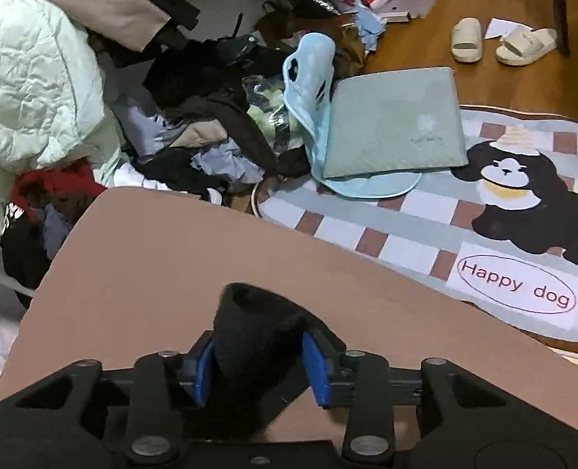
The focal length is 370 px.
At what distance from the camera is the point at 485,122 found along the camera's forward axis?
84.4 centimetres

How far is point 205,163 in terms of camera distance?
3.335 ft

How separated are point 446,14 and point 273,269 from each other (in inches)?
57.91

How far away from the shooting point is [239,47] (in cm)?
104.9

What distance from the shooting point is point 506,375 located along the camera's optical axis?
0.130 m

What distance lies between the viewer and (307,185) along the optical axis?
1.066 meters

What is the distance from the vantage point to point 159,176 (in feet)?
3.111

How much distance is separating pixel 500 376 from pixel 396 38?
1.417 meters

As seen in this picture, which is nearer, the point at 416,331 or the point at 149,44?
the point at 416,331

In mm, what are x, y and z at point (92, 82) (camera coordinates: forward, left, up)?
(639, 398, 322)

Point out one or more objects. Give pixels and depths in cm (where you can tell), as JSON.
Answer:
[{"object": "green cushion", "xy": [394, 125], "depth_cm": 95.5}, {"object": "dog-print rug", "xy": [511, 219], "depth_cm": 69.3}, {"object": "pale green quilted jacket", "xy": [2, 110], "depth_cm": 57.1}, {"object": "black garment", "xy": [252, 332]}]

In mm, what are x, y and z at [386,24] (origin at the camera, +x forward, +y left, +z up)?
(1292, -407, 858)

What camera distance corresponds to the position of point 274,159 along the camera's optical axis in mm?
1024

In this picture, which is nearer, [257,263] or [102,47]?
[257,263]

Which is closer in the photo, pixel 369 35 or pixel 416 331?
pixel 416 331

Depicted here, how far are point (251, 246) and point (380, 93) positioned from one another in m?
0.929

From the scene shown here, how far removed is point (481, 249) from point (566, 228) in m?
0.204

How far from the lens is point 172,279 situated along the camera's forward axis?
27.3cm
